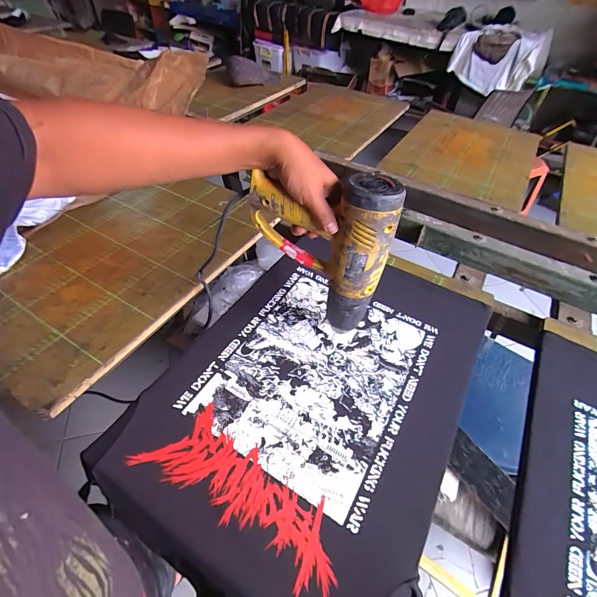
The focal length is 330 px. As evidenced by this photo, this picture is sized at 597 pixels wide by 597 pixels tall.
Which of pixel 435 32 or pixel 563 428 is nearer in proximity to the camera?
pixel 563 428

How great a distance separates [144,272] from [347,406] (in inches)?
17.46

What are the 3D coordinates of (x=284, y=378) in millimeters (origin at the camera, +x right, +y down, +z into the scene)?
(-21, 120, 495)

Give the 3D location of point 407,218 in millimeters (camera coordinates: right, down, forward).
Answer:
(235, -173, 715)

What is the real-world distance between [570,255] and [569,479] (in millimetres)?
503

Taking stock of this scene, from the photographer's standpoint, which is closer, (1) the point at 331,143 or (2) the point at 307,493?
(2) the point at 307,493

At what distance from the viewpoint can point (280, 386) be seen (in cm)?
48.8

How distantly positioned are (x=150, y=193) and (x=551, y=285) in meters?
0.90

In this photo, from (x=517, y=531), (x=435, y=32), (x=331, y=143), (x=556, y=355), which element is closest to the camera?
(x=517, y=531)

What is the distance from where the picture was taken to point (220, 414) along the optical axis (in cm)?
45.5

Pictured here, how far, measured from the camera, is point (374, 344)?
54.4 centimetres

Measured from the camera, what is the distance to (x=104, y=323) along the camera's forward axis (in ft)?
1.79

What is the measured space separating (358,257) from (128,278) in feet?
1.45

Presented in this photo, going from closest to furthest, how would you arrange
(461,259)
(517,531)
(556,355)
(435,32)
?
(517,531) → (556,355) → (461,259) → (435,32)

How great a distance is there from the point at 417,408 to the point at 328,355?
14.8cm

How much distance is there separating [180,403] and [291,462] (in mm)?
173

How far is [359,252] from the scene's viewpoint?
1.307 feet

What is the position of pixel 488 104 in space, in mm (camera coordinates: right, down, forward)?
(1063, -1089, 1858)

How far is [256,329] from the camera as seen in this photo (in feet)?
1.82

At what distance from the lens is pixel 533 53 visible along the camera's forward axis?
6.709ft

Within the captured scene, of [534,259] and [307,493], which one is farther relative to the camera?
[534,259]

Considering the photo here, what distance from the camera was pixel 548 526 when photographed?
0.39m

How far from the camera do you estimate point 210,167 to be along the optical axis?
35.7cm
